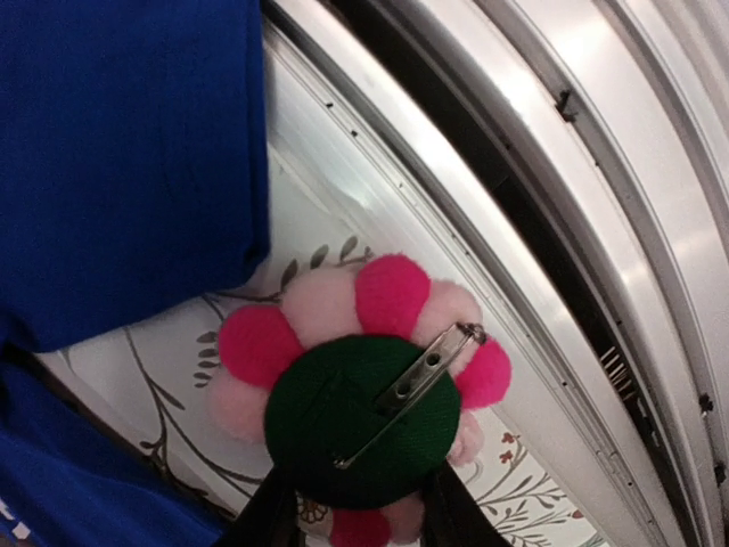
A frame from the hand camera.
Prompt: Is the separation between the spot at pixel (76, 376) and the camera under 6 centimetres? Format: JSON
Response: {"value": false}

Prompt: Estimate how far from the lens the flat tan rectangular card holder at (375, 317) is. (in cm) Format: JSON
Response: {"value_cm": null}

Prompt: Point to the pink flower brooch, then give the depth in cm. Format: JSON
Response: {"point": [365, 399], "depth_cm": 7.3}

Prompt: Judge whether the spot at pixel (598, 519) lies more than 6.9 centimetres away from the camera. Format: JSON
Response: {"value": true}

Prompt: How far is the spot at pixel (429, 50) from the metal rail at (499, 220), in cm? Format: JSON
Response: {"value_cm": 4.2}

